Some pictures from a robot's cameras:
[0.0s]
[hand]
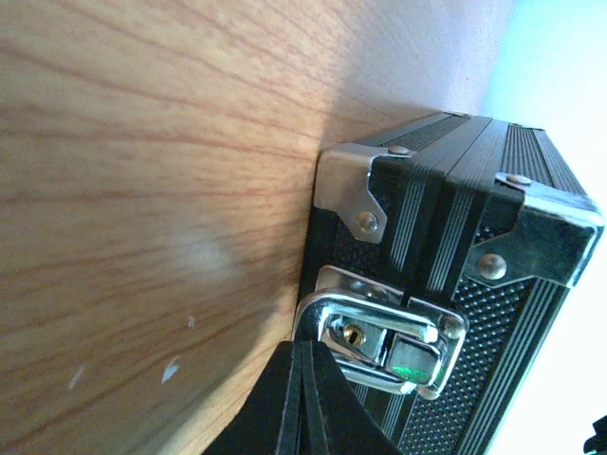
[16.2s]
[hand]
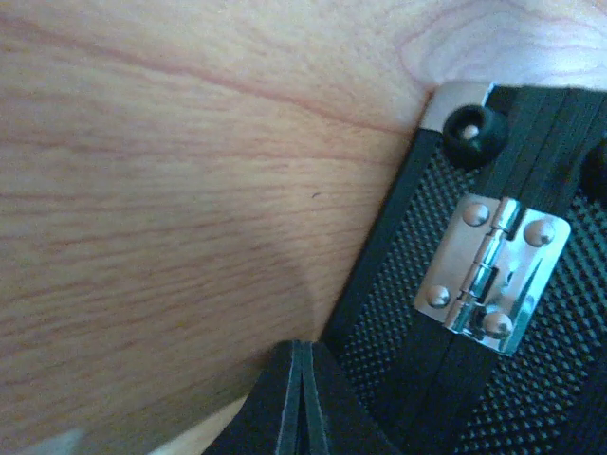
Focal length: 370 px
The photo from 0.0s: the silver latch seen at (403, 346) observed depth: 0.097 metres
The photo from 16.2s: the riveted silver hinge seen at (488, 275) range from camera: 0.082 metres
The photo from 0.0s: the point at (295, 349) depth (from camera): 0.084 metres
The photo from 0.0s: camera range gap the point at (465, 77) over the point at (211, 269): 0.237 metres
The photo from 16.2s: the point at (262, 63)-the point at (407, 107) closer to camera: the point at (262, 63)
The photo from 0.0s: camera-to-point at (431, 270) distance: 0.093 metres
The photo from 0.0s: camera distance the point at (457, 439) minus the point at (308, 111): 0.022 metres
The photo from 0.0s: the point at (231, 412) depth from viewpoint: 0.099 metres
